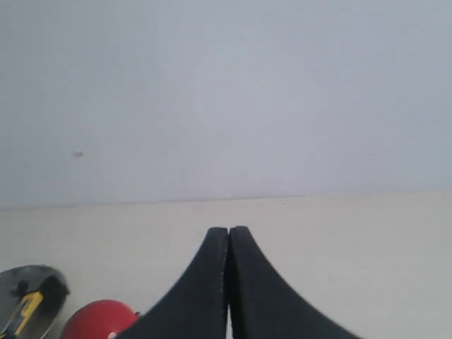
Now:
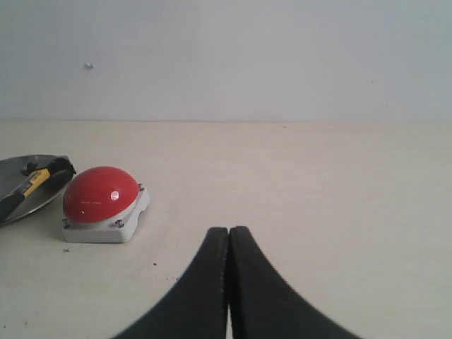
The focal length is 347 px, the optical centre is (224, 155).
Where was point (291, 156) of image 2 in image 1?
[295, 245]
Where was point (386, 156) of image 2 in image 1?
[393, 240]
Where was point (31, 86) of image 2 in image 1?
[20, 177]
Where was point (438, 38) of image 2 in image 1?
[432, 113]
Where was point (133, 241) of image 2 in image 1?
out of view
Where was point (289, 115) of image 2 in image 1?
[288, 189]
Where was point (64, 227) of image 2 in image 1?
out of view
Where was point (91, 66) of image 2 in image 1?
[80, 155]
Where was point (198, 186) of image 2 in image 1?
hidden
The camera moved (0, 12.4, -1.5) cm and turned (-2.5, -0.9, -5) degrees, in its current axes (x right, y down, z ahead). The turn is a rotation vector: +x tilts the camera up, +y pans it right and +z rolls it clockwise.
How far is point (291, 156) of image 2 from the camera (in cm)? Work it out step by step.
Match in image 1: (295, 245)
Lens distortion: small
With the camera's turn undone = (295, 245) rotated by (2.5, 0.9, 5) degrees = (292, 235)
Shift in y = 235 − 156 = 79 px
Pixels from centre = 235 − 155 = 80 px
Depth = (focal length × move down − pixels from centre × move ahead) / shift = (347 × 12.4 − 80 × (-1.5)) / 79 = (4302.8 − (-120)) / 79 = 4422.8 / 79 = 56.0 cm
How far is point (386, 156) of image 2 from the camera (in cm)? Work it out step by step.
Match in image 1: (393, 240)
Lens distortion: small
With the camera's turn undone = (393, 240) rotated by (2.5, 0.9, 5) degrees = (391, 239)
Shift in y = 239 − 156 = 83 px
Pixels from centre = 239 − 155 = 84 px
Depth = (focal length × move down − pixels from centre × move ahead) / shift = (347 × 12.4 − 84 × (-1.5)) / 83 = (4302.8 − (-126)) / 83 = 4428.8 / 83 = 53.4 cm
